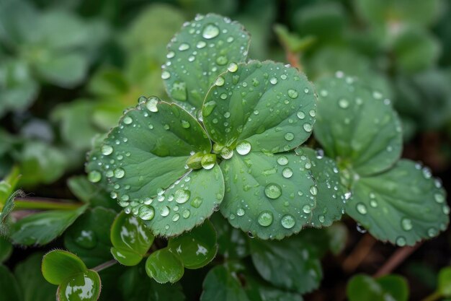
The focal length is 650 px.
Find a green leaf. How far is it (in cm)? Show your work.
Pixel: (260, 107)
Edges: (202, 110), (315, 105)
Apparent size = sqrt((315 - 202)^2 + (110 - 105)^2) = 113 px
Physical size: about 2.6 cm
Depth = focal length * physical size / apparent size = 650 * 2.6 / 113 = 15.0 cm
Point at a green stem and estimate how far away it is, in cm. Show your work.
Pixel: (44, 204)
Edges: (14, 203), (82, 205)
Apparent size = sqrt((82 - 14)^2 + (205 - 203)^2) = 68 px
Physical size: about 1.8 cm
Depth = focal length * physical size / apparent size = 650 * 1.8 / 68 = 17.2 cm
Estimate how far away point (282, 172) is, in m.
0.14
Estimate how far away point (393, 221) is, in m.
0.17
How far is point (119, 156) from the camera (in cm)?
14.7
